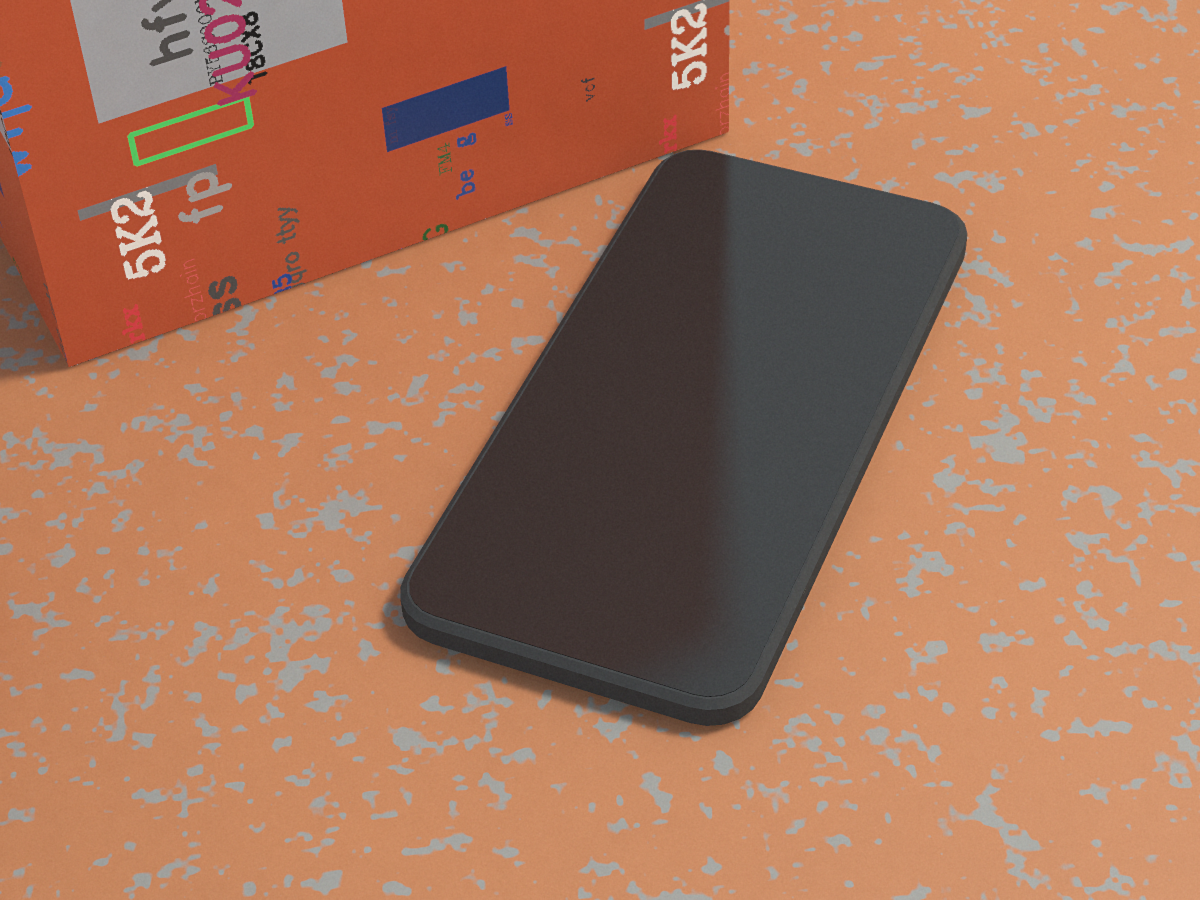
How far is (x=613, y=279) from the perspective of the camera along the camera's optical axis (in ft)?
1.812

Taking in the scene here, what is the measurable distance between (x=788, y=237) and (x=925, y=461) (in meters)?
0.070

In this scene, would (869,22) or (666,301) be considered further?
(869,22)

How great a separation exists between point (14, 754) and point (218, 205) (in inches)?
5.28

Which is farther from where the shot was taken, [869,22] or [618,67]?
[869,22]

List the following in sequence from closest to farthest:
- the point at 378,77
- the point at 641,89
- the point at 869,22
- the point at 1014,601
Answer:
1. the point at 1014,601
2. the point at 378,77
3. the point at 641,89
4. the point at 869,22

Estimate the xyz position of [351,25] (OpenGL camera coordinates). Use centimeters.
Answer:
(-5.4, 9.2, -52.4)

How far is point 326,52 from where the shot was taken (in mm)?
526

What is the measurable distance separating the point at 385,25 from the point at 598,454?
0.105m

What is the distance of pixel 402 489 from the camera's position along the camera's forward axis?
520 millimetres

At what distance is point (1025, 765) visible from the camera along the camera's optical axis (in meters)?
0.465

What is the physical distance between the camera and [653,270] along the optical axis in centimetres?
55.4

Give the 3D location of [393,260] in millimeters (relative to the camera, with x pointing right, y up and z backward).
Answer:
(-49, 45, -572)

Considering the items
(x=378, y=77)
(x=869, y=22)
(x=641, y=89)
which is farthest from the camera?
(x=869, y=22)

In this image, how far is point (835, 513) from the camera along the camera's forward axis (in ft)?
1.645

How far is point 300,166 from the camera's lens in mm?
543

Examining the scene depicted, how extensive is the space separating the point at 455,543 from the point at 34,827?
10.1 centimetres

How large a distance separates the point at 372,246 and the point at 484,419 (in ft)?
0.198

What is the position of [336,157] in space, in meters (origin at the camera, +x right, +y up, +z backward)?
(-0.059, 0.066, -0.546)

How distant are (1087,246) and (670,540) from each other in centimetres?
13.9

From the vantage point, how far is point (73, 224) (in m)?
0.524

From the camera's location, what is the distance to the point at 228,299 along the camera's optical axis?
0.558 meters

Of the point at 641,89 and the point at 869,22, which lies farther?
the point at 869,22
